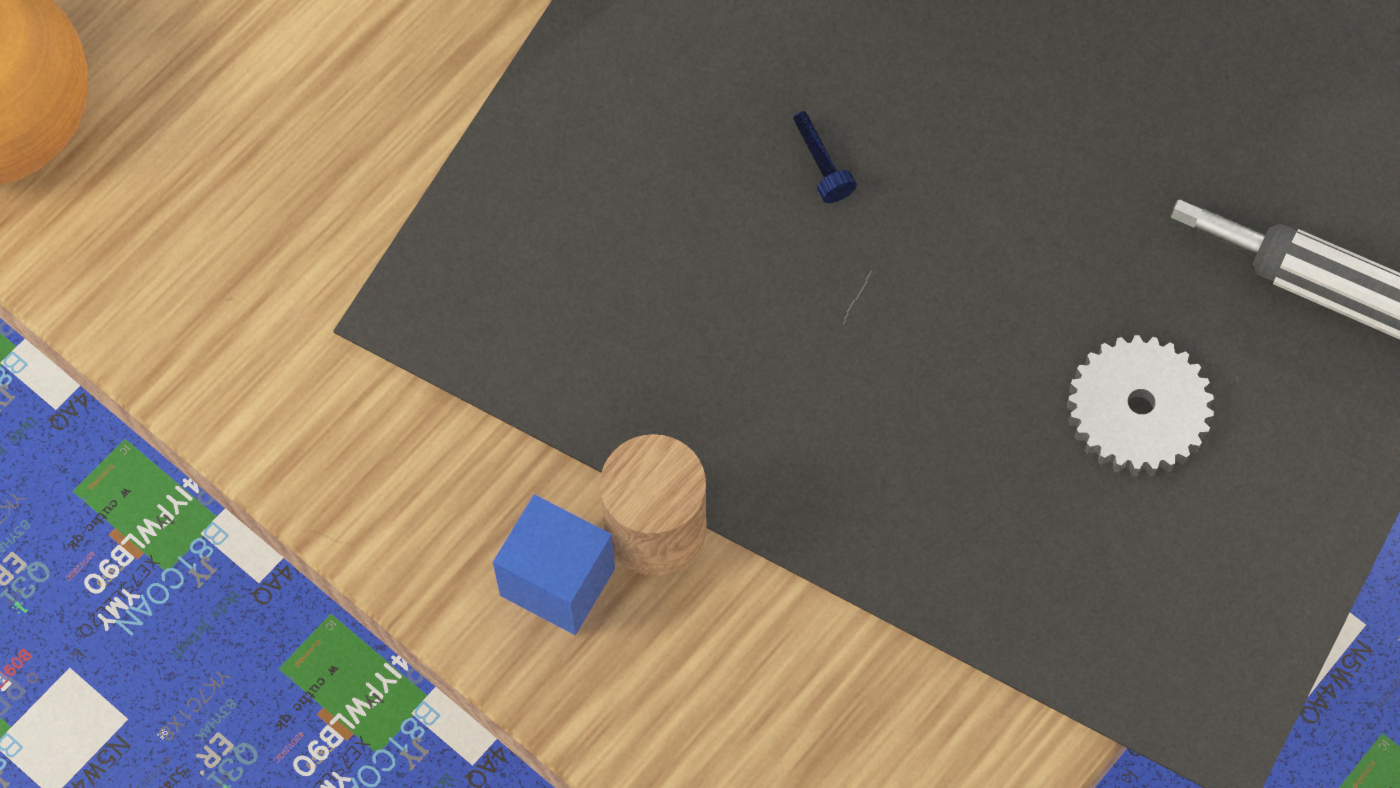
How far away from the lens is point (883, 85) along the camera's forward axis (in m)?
1.134

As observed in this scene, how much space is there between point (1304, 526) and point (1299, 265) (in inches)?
3.84

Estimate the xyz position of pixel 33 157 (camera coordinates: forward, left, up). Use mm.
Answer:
(1085, 248, 88)

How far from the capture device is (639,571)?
1056 millimetres

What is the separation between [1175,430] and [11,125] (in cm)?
44.1

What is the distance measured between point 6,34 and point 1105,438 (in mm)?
428

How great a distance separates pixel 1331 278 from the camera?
1.078 meters

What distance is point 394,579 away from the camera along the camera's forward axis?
3.477 ft

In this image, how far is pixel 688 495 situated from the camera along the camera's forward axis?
1.021 metres

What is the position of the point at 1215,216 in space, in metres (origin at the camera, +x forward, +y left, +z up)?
(1.095, -0.194, 0.067)

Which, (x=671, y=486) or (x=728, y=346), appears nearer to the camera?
(x=671, y=486)

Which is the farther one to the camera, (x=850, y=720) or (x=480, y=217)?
(x=480, y=217)

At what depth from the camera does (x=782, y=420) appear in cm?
108.0

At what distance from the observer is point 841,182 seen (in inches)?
43.39

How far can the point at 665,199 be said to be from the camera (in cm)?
111.6
